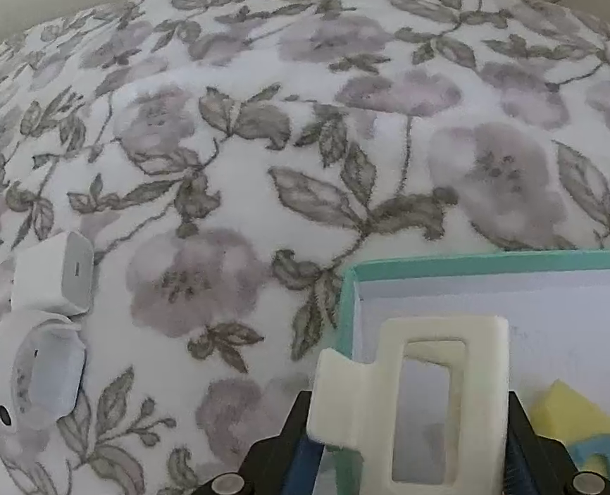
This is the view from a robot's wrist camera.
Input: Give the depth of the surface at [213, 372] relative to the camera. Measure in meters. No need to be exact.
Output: 0.18 meters
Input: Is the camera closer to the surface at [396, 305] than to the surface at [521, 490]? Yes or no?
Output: no
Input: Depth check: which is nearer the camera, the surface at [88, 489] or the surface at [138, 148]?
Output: the surface at [88, 489]
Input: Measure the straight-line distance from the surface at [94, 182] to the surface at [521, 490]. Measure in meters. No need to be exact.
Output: 0.27 meters
